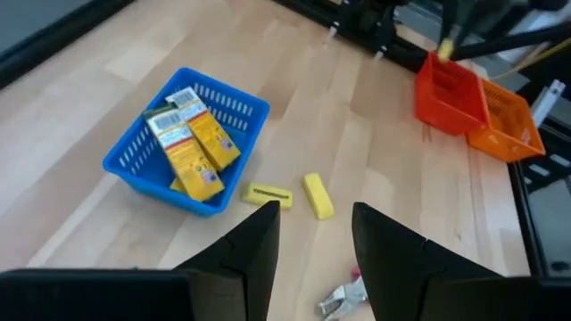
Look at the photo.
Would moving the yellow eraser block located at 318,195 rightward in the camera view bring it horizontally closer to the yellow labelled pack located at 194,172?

No

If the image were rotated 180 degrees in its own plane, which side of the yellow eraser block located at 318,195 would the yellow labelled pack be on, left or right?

Right

